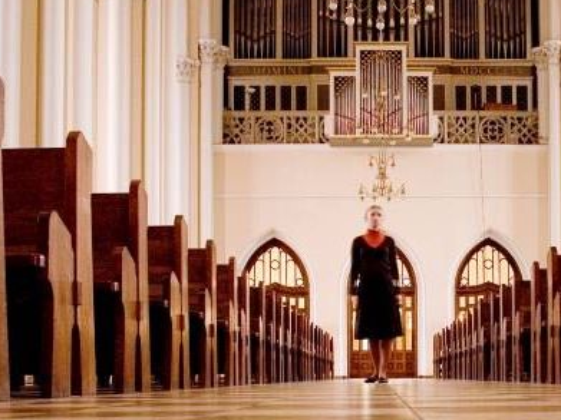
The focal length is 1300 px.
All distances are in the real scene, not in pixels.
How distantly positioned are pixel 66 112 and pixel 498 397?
903cm

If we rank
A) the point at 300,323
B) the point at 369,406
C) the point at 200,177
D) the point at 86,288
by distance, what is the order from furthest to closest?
the point at 200,177, the point at 300,323, the point at 86,288, the point at 369,406

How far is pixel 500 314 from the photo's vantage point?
1603 cm

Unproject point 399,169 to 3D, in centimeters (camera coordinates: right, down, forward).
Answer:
(232, -78, 2528)

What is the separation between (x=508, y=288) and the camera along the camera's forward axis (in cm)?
1508

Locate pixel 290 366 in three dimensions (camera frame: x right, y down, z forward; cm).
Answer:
(14, 218, 1811)

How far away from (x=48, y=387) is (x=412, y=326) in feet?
67.6

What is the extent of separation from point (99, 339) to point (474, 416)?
558 centimetres

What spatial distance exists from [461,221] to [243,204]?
4250mm

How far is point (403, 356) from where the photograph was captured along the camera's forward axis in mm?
25642

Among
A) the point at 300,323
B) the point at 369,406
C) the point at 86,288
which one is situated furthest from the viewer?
the point at 300,323

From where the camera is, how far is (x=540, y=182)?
2516cm

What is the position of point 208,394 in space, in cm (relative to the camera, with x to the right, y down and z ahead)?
(-32, 82, 576)

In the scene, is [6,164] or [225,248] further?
[225,248]

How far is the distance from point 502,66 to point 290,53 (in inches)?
170

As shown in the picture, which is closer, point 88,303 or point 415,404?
point 415,404

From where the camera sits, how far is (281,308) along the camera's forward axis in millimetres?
17290

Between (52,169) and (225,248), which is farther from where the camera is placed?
(225,248)

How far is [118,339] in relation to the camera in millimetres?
6965

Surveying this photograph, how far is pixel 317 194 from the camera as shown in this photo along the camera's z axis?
2529 centimetres

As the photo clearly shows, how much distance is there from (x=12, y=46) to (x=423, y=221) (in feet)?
49.0

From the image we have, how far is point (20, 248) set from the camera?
5796mm

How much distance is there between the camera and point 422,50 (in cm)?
2645
